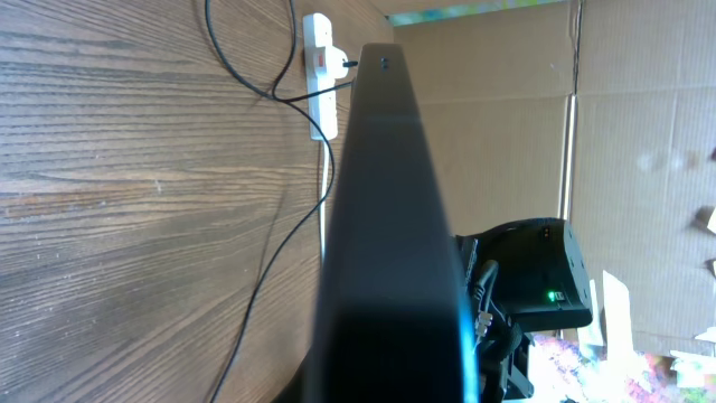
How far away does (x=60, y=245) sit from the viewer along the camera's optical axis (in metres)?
0.296

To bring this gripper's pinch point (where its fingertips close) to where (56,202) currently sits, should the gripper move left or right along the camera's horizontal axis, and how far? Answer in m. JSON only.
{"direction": "left", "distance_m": 0.245}

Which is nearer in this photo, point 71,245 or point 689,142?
point 71,245

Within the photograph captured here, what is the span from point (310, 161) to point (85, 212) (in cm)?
36.7

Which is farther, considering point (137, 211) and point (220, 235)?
point (220, 235)

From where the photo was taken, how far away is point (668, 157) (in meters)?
0.796

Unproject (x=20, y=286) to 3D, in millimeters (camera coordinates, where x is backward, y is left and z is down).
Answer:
(-273, 257, 64)

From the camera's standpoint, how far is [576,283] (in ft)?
0.698

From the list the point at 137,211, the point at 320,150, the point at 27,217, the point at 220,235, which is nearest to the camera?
the point at 27,217

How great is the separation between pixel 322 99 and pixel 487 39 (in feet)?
1.778

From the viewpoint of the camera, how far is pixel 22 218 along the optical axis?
27.3cm

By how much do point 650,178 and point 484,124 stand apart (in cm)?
38.6

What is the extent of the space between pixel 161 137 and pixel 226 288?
0.203m

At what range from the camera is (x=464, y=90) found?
95.2 cm

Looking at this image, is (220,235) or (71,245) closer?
(71,245)

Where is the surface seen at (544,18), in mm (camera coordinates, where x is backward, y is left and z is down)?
(-865, -445, -441)

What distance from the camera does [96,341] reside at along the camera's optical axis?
12.76 inches

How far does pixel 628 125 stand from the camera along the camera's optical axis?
0.820 meters

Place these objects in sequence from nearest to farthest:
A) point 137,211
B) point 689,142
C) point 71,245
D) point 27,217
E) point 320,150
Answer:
point 27,217
point 71,245
point 137,211
point 320,150
point 689,142

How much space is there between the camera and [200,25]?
0.413 metres

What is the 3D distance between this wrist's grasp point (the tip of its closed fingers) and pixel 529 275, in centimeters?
16.4

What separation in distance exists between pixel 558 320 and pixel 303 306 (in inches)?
18.70

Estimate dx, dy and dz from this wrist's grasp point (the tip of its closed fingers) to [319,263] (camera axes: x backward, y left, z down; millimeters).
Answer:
(-585, 73, 81)

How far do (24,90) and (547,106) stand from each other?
94.9 centimetres

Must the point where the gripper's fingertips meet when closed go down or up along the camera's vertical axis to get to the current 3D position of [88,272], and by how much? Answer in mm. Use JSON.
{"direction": "down", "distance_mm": 28}

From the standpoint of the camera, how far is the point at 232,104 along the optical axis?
462mm

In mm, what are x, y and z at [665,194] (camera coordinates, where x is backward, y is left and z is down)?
(-807, -687, -17)
